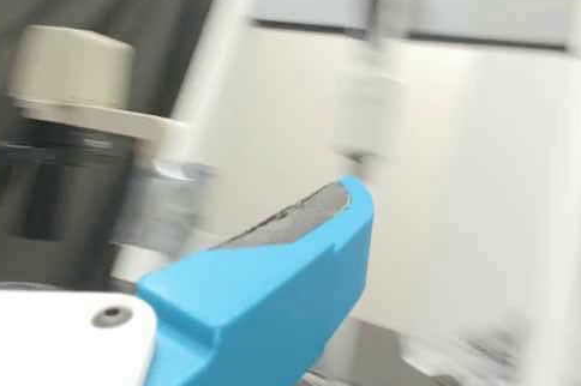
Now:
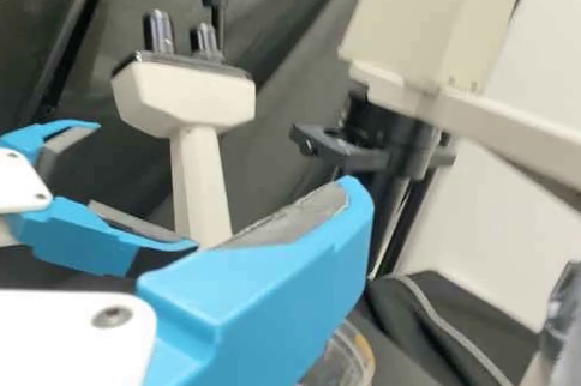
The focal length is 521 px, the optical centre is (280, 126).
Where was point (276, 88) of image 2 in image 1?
hidden
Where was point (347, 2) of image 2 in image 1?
hidden
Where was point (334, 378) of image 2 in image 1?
hidden
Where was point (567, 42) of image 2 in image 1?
[269, 97]
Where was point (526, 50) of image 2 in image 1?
[244, 107]
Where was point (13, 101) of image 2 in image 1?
out of view
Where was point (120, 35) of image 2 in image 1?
out of view
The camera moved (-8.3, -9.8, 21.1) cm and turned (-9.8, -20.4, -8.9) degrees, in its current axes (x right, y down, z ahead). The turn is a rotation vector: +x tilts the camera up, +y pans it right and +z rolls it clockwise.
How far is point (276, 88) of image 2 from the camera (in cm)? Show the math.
Same point in image 1: hidden, so can't triangulate
Depth by eye ≈ 104.2 cm
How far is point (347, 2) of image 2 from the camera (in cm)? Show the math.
Same point in image 1: hidden, so can't triangulate
Depth by eye ≈ 101.9 cm
